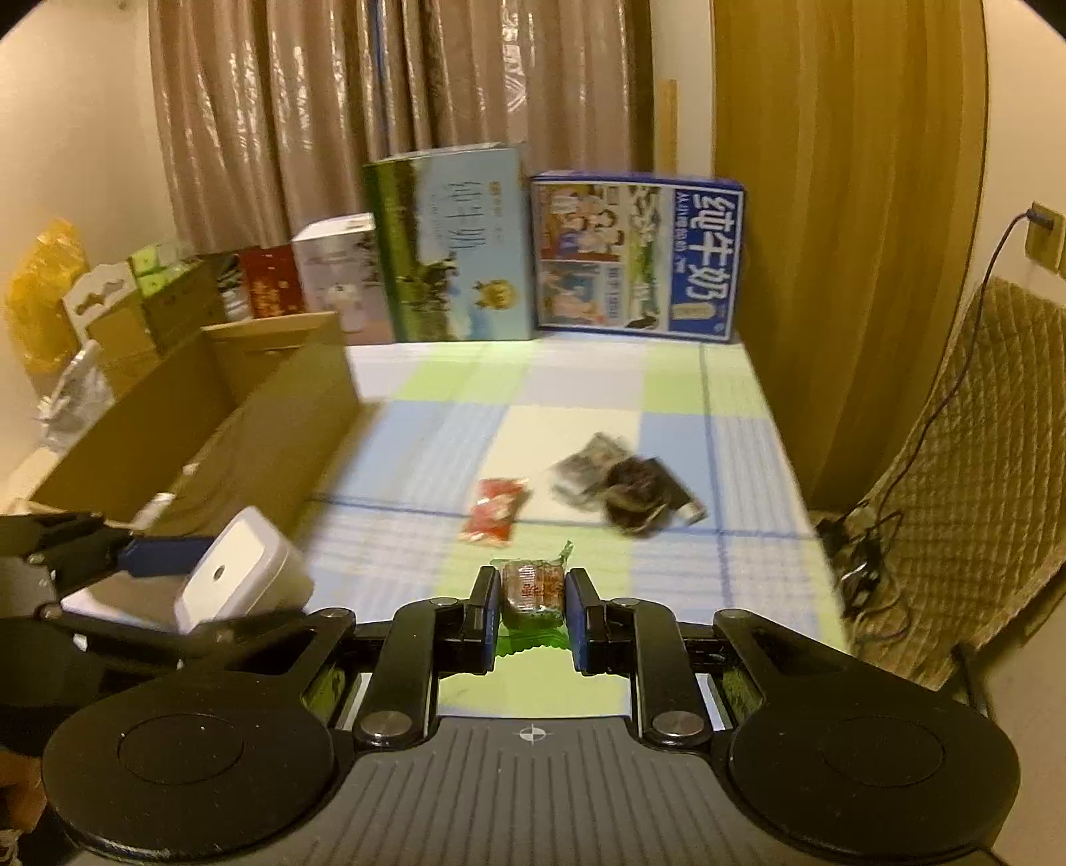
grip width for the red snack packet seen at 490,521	4 cm
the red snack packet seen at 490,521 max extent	6 cm
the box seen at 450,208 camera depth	58 cm
